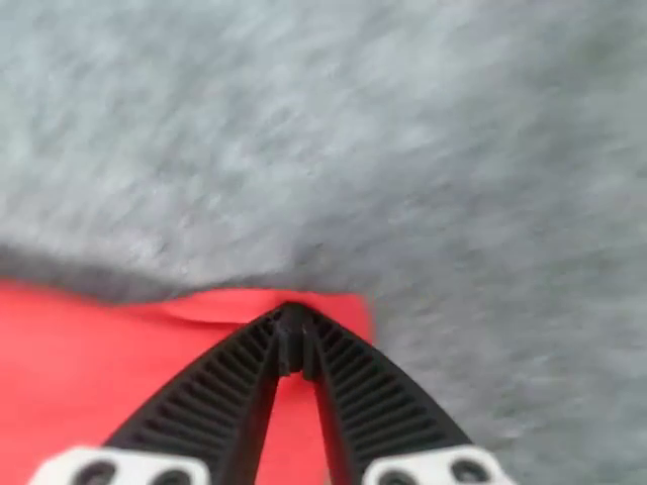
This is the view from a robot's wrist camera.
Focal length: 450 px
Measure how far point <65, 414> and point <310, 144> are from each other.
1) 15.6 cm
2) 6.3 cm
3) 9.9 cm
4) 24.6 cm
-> 3
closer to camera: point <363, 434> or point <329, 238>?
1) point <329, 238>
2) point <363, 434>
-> 2
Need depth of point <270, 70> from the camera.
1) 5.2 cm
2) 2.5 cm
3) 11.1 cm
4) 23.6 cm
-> 3
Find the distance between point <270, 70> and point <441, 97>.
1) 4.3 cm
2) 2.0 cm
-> 1
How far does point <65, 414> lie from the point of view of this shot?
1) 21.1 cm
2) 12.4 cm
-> 2
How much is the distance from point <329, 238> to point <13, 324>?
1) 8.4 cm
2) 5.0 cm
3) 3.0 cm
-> 1
